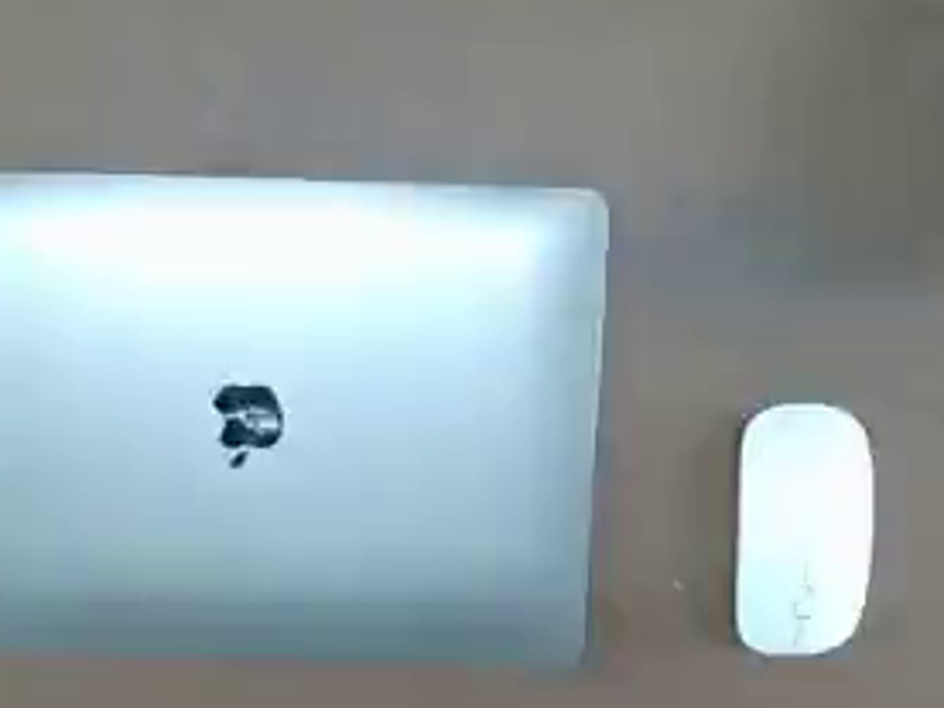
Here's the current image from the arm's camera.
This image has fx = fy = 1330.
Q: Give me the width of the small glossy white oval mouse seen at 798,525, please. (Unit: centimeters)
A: 6.2 centimeters wide.
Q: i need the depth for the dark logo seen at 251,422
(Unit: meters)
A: Estimated at 0.580 meters.
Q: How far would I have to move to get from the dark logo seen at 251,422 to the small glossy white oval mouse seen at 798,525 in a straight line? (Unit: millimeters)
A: That's roughly 244 millimeters.
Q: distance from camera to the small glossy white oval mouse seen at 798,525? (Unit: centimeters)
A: Somewhere near 58.0 centimeters.
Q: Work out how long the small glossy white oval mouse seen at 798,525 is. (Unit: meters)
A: 0.110 meters.
